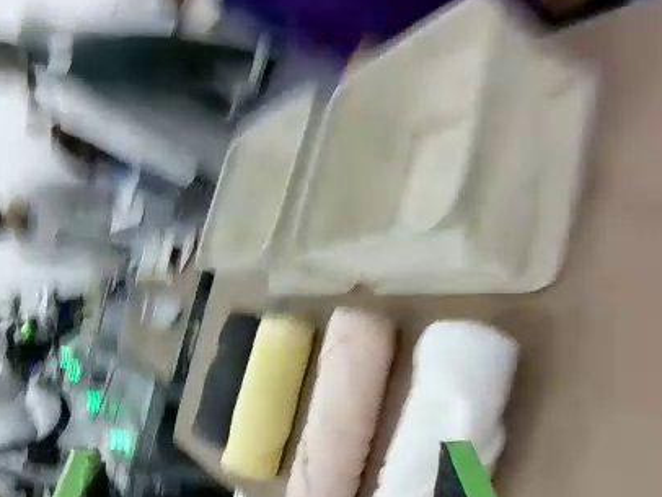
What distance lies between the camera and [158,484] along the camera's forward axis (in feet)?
6.418

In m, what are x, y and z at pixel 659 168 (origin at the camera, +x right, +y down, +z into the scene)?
(0.260, -0.068, 0.418)

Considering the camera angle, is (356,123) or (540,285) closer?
(540,285)

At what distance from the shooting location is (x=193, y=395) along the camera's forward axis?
1125 millimetres

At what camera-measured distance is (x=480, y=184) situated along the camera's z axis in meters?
0.433

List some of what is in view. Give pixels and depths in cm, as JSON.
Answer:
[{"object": "white towel", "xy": [445, 424], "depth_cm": 43.8}]

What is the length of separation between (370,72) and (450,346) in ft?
1.085

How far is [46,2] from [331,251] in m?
5.438

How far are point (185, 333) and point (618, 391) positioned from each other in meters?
1.635

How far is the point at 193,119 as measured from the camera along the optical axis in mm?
1928

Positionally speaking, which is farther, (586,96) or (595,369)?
(586,96)

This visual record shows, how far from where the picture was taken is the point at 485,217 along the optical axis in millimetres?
442

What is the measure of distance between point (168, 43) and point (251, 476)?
62.72 inches

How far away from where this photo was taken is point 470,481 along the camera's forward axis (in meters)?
0.115

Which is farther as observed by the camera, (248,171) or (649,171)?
(248,171)

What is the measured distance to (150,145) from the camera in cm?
198.8

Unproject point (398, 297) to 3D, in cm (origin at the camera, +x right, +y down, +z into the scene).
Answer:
(7.7, 5.5, 66.6)

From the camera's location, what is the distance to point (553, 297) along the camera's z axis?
1.557 feet
